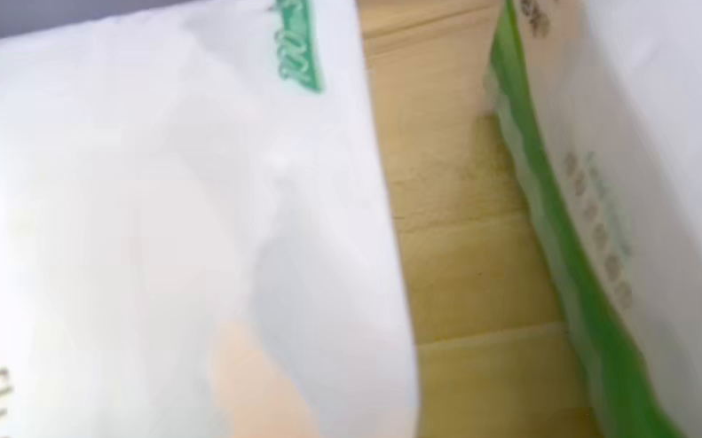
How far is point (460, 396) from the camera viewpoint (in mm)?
138

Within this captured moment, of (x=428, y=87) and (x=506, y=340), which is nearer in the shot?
(x=506, y=340)

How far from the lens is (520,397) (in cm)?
13.8

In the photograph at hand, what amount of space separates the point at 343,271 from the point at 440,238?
83 mm

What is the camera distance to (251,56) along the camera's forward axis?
105 millimetres

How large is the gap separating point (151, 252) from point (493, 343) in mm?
90

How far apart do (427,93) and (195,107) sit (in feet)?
0.35

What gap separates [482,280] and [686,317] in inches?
2.14

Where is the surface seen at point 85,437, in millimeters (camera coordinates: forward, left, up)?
(65, 32, -25)

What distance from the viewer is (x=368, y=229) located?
8.9cm

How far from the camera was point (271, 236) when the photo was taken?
3.35 inches

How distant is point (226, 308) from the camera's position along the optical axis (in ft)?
0.26

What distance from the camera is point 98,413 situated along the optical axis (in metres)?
0.07

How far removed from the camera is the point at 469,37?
209 millimetres

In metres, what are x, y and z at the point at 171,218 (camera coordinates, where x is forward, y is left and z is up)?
(0.085, 0.026, 0.000)

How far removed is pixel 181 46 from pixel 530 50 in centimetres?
8.1

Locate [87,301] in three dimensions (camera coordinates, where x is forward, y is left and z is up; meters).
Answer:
(0.075, 0.035, -0.010)

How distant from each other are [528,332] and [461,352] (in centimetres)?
1.5

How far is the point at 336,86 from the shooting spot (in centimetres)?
10.3

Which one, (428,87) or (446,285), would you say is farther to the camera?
(428,87)
